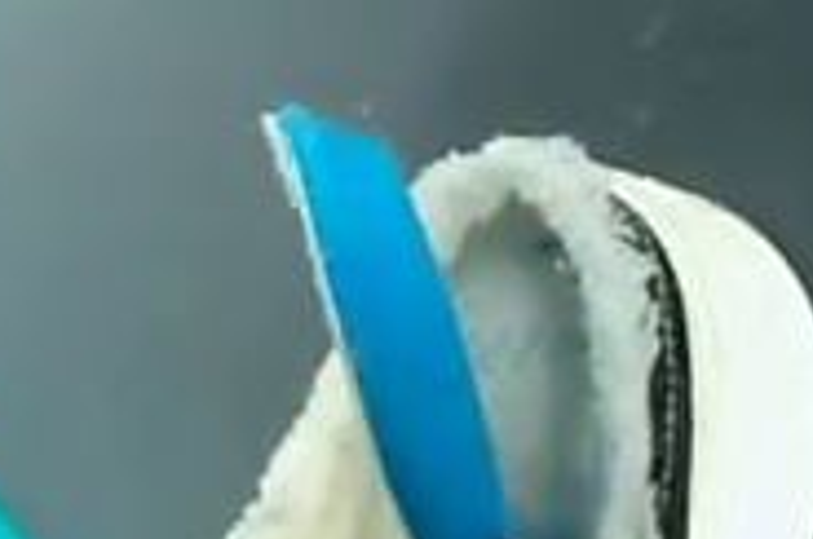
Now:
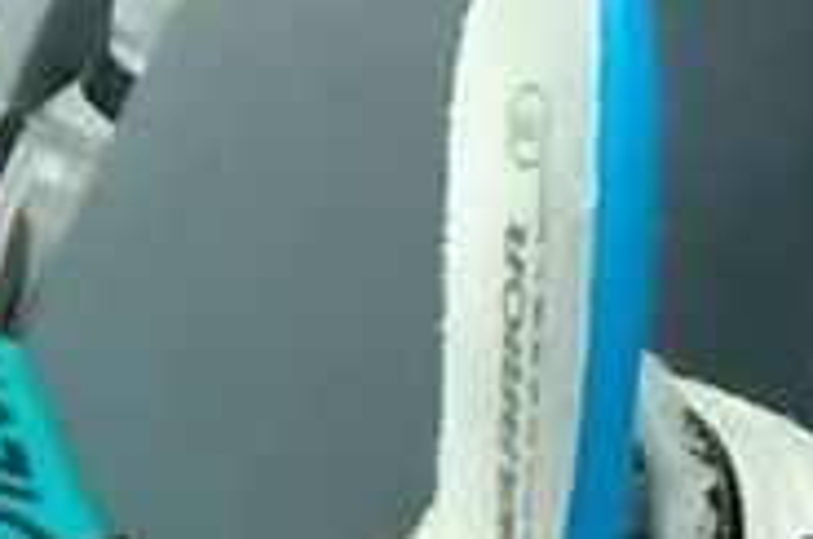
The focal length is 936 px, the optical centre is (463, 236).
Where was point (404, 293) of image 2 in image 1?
[227, 153]
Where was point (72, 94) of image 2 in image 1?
out of view
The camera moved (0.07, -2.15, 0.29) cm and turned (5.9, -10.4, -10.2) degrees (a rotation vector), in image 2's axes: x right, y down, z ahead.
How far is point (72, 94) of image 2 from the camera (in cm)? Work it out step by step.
Same point in image 1: out of view, so can't triangulate
Depth ~ 118.1 cm
